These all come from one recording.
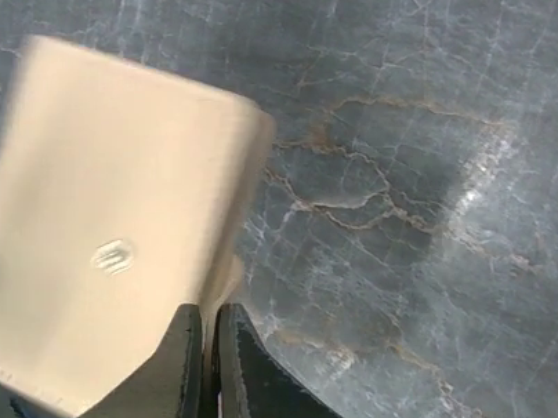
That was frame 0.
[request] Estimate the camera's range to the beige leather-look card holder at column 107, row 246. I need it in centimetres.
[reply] 16 cm
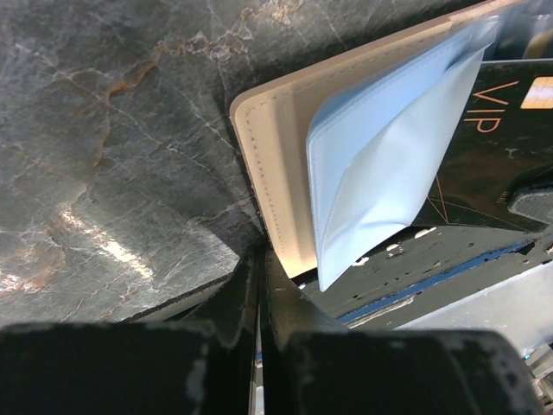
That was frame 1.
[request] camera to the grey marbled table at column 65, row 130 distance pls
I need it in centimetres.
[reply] 9 cm
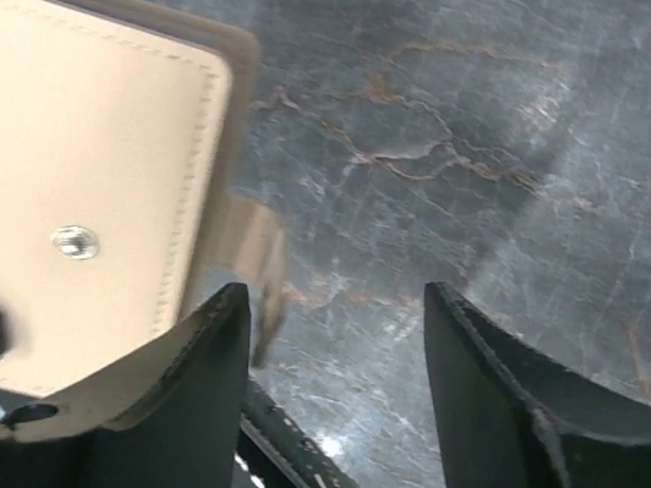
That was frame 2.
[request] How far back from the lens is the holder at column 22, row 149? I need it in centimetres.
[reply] 13 cm
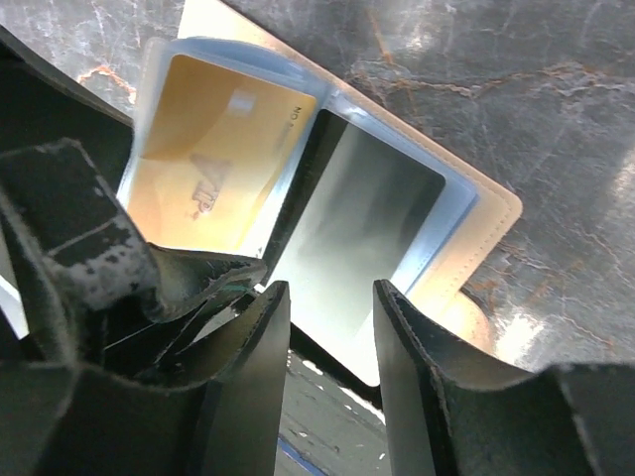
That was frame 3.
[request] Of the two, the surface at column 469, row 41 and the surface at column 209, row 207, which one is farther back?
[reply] The surface at column 209, row 207
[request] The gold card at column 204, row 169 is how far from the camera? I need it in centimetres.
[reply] 16 cm
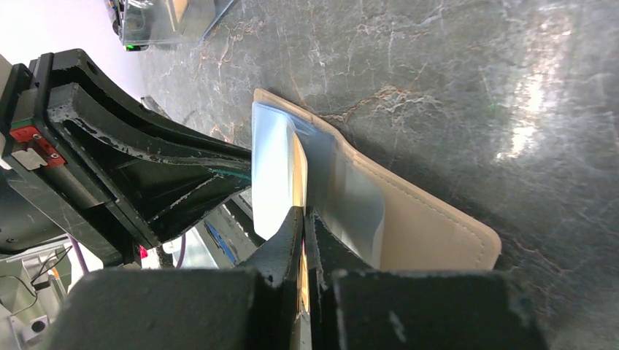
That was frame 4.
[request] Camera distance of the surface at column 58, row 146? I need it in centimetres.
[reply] 12 cm
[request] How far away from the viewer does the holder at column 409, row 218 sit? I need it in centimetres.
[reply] 12 cm
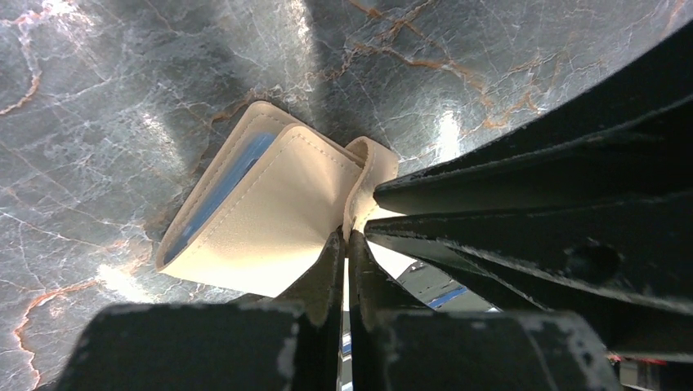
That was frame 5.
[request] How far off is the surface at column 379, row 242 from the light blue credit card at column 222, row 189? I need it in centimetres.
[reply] 6 cm
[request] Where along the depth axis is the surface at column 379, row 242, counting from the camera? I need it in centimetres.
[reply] 13 cm
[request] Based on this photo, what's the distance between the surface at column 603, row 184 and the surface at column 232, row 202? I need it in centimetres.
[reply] 11 cm
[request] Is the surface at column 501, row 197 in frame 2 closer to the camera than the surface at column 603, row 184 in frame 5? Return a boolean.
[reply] False
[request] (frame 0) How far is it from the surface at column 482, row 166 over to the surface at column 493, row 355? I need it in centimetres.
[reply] 6 cm
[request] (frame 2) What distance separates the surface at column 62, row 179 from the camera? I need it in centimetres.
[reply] 13 cm
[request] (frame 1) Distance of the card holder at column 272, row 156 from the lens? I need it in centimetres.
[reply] 11 cm
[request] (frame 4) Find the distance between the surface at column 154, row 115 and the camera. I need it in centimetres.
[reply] 18 cm
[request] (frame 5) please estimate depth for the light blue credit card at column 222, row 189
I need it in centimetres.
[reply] 12 cm
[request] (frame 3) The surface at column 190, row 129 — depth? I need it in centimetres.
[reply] 15 cm
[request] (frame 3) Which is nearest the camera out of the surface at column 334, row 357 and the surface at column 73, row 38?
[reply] The surface at column 334, row 357
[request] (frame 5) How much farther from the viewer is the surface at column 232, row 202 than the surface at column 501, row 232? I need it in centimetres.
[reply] 3 cm
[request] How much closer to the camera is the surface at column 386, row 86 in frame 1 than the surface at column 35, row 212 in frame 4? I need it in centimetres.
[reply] 5 cm
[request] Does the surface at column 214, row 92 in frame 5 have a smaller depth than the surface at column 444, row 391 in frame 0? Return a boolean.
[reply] True
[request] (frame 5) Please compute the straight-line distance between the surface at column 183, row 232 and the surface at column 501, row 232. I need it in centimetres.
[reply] 11 cm
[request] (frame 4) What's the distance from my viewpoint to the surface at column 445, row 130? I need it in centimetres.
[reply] 10 cm
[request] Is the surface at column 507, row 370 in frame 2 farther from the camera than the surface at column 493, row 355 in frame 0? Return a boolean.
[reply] False
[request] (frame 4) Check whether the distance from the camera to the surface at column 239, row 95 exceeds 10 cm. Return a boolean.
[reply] True
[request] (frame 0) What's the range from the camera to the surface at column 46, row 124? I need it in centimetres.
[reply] 17 cm
